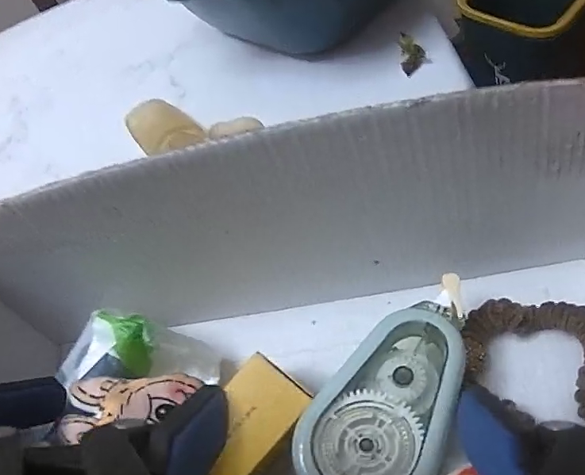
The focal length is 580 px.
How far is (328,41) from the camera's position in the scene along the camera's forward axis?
361 millimetres

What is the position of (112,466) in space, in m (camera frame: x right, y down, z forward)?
(-0.027, 0.033, 0.079)

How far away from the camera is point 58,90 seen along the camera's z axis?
0.46 m

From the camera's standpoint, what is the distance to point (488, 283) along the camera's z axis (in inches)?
9.98

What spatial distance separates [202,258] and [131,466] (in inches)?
6.59

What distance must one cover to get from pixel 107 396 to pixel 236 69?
0.843ft

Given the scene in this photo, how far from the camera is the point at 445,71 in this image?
337mm

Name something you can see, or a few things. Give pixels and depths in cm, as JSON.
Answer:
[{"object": "blue bin", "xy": [518, 28], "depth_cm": 100.0}, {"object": "pale green correction tape dispenser", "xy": [375, 427], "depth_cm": 19.7}, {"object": "brown scrunchie", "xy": [566, 346], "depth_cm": 22.6}, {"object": "rabbit-face plush", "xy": [136, 394], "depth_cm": 20.5}, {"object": "yellow box", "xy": [256, 417], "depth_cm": 21.8}]

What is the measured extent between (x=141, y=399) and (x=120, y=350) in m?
0.03

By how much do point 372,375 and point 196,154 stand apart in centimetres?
10.1

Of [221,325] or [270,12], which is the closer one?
[221,325]

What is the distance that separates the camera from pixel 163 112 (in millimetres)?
368

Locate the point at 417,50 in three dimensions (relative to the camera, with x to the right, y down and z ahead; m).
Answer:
(0.076, -0.117, 0.351)

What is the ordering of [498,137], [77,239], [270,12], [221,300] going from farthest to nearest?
1. [270,12]
2. [221,300]
3. [77,239]
4. [498,137]

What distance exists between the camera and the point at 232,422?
0.722ft

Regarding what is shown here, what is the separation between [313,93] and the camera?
35.8cm

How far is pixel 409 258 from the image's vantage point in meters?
0.24

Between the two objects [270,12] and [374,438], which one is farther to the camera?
[270,12]
